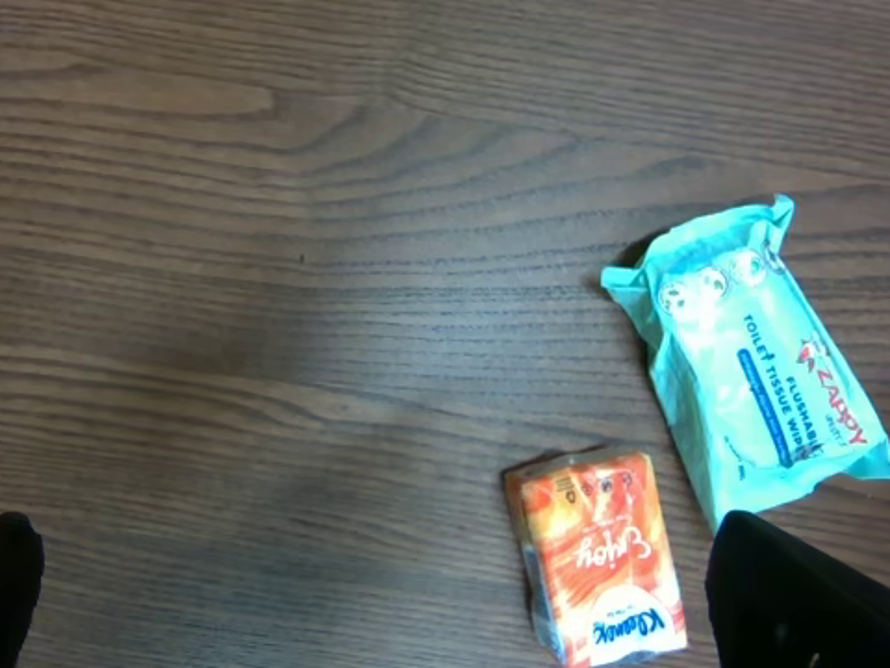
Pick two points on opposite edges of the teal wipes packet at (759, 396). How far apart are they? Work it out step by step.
Actual span ~ 11.6 cm
Endpoints: (689, 222), (800, 497)
Span in the image = sqrt((800 - 689)**2 + (497 - 222)**2) = 297 px
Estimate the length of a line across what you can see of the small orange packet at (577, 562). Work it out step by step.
Actual span ~ 5.4 cm
Endpoints: (528, 573), (667, 543)
Span in the image = sqrt((667 - 528)**2 + (573 - 543)**2) = 142 px
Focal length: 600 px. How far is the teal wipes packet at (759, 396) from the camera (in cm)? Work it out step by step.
Distance from the camera = focal length * actual span / span in the image = 600 * 11.6 / 297 = 23.4 cm
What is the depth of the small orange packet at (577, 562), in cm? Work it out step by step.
Distance from the camera = focal length * actual span / span in the image = 600 * 5.4 / 142 = 22.8 cm
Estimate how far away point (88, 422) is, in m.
0.251
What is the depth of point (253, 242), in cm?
25.5
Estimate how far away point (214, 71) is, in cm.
25.7
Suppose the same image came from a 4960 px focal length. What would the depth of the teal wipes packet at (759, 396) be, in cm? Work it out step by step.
Distance from the camera = focal length * actual span / span in the image = 4960 * 11.6 / 297 = 193.7 cm
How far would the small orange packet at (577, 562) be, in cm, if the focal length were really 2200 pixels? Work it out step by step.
Distance from the camera = focal length * actual span / span in the image = 2200 * 5.4 / 142 = 83.7 cm
